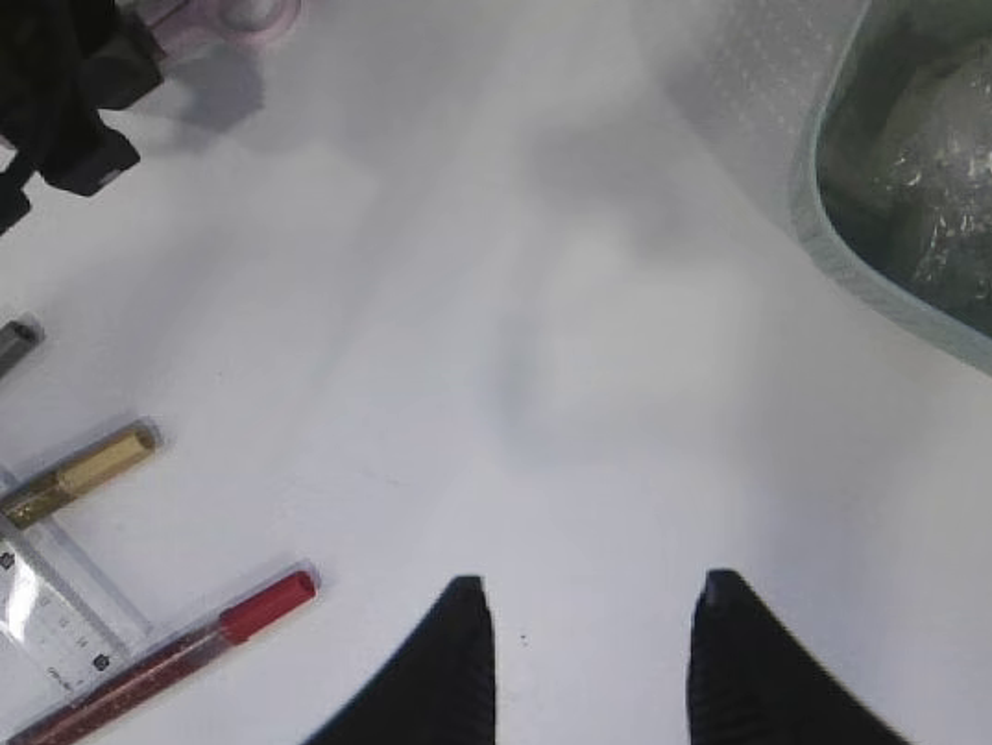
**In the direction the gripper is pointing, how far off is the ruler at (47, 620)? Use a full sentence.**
The fingertips would come level with the ruler at (47, 620) after a forward move of 0.19 m.

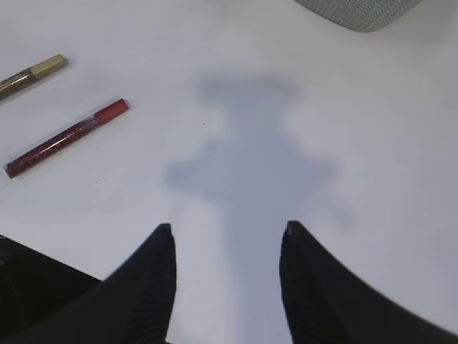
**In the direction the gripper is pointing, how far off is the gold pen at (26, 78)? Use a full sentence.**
The fingertips would come level with the gold pen at (26, 78) after a forward move of 0.26 m.

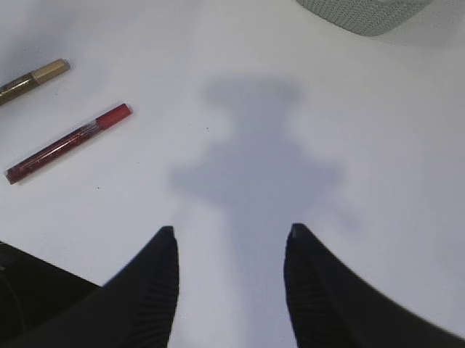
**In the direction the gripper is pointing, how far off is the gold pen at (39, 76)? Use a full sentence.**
The fingertips would come level with the gold pen at (39, 76) after a forward move of 0.26 m.

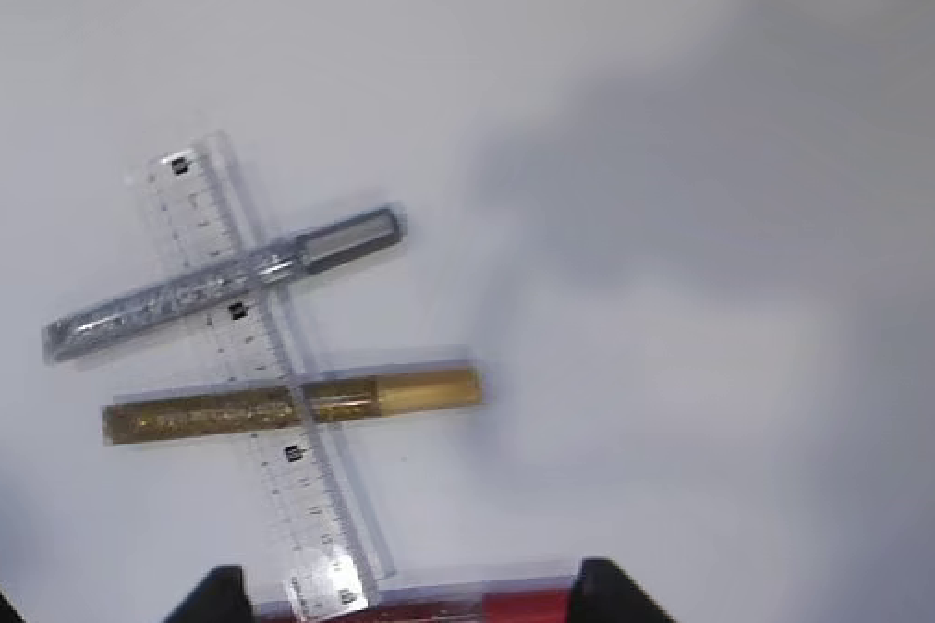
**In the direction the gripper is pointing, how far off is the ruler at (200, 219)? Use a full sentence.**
The fingertips would come level with the ruler at (200, 219) after a forward move of 0.21 m.

